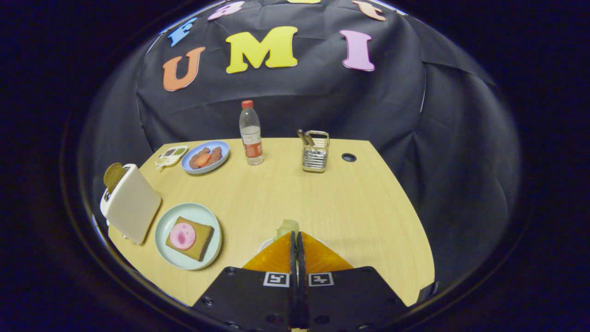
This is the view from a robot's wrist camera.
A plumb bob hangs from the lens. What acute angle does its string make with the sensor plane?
Roughly 38°

